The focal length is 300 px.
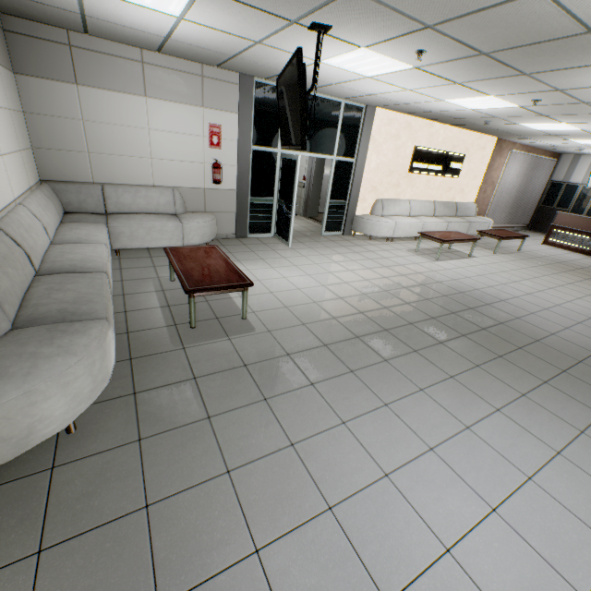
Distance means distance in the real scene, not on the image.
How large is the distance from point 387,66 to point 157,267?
15.5ft

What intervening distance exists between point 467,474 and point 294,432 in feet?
4.35

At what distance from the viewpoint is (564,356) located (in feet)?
12.7

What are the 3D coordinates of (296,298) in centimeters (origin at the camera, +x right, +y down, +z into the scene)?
(2, 5, 455)

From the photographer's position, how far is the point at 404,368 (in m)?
3.27

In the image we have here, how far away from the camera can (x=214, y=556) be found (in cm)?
159

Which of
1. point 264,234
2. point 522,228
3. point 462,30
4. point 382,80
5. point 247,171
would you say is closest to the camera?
point 462,30

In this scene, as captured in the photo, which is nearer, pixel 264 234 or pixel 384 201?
pixel 264 234

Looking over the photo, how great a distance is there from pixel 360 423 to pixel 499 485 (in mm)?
1038

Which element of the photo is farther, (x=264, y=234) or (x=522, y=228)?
(x=522, y=228)

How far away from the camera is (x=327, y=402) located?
106 inches

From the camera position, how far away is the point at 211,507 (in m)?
1.81

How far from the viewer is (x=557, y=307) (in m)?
5.43

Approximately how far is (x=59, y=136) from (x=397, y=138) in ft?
25.4

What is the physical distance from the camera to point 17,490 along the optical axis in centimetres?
177

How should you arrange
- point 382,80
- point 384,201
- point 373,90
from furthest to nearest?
1. point 384,201
2. point 373,90
3. point 382,80

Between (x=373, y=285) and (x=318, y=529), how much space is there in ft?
13.7

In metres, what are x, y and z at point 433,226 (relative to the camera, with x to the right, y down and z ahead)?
(4.31, -2.15, 9.23)

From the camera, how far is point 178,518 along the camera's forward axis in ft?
5.69

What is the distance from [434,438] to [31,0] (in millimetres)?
6532

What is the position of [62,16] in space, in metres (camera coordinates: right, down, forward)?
(-3.09, -3.70, 3.92)

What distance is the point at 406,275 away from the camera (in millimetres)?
6109

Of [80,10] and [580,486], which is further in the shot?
[80,10]
